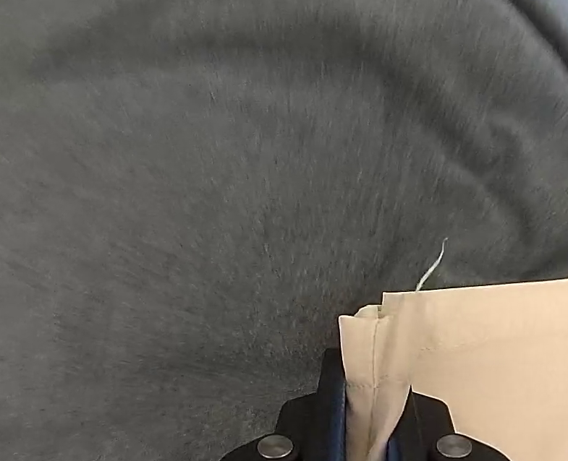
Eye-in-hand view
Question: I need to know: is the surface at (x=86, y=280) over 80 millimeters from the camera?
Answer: Yes.

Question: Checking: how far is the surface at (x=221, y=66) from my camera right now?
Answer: 160 millimeters.

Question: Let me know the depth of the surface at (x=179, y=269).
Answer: 139 millimeters.

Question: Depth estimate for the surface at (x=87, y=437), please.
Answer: 123 millimeters.

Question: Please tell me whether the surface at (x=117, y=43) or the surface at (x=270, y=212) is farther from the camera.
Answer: The surface at (x=117, y=43).

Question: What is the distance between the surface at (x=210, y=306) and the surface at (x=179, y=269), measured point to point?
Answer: 16 millimeters.

